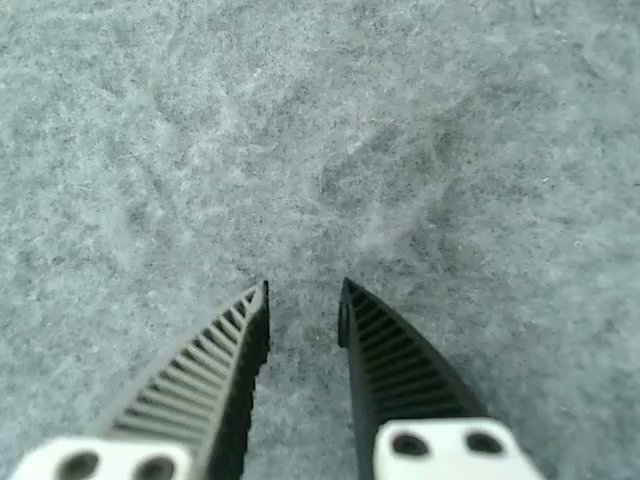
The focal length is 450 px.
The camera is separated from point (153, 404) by 88 mm.
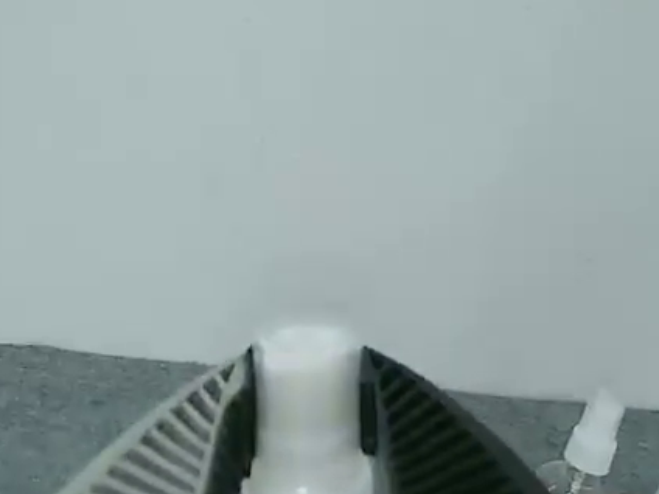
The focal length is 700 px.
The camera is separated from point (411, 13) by 413 mm.
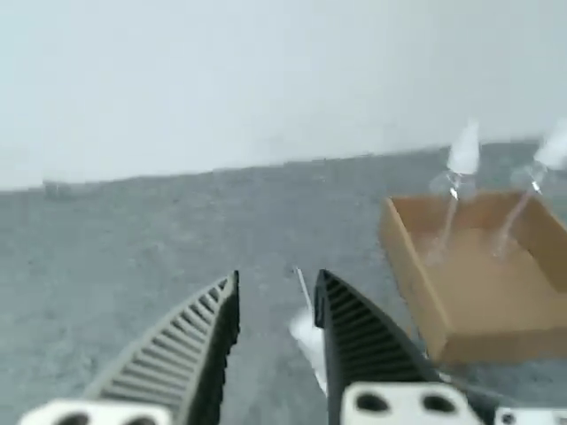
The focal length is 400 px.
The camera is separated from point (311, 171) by 439 mm.
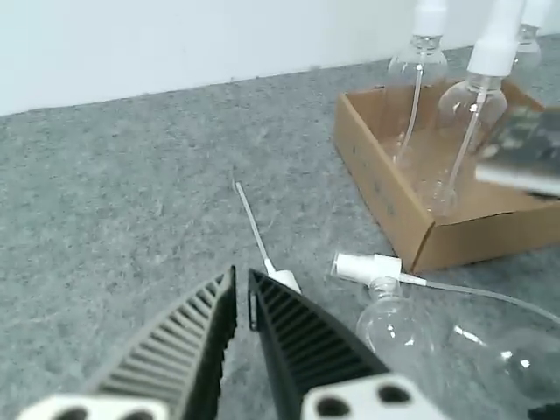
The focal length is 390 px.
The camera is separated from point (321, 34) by 512 mm.
